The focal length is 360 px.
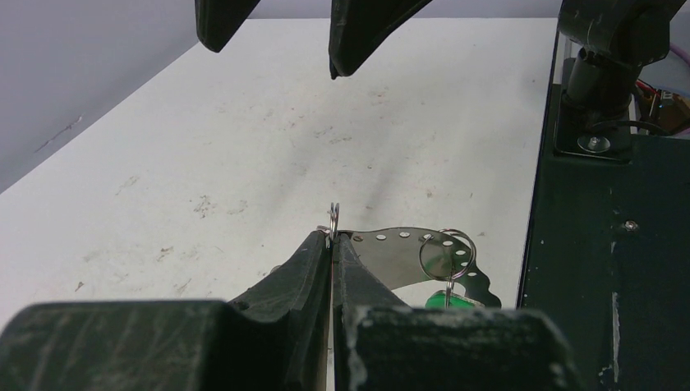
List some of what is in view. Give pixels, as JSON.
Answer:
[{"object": "green tag", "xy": [448, 301]}]

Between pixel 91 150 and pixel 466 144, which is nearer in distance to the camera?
pixel 466 144

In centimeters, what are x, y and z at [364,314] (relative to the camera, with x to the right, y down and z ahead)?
(0.2, 1.1, 3.3)

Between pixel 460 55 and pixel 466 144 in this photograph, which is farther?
pixel 460 55

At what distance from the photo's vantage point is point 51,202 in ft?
1.596

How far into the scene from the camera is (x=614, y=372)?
24.4 cm

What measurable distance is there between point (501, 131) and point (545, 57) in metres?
0.182

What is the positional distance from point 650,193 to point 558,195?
79mm

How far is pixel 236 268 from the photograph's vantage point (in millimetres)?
359

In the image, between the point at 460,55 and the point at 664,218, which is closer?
the point at 664,218

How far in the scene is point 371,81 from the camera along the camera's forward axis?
551 millimetres

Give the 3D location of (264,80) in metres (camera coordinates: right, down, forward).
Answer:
(-0.140, -0.198, 0.614)

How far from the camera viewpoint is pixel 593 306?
275 mm

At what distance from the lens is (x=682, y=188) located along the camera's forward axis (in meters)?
0.330

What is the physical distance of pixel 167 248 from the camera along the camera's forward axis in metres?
0.393

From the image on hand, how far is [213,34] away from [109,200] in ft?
1.251

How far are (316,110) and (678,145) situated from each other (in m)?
0.423

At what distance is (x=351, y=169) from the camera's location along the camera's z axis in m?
0.427
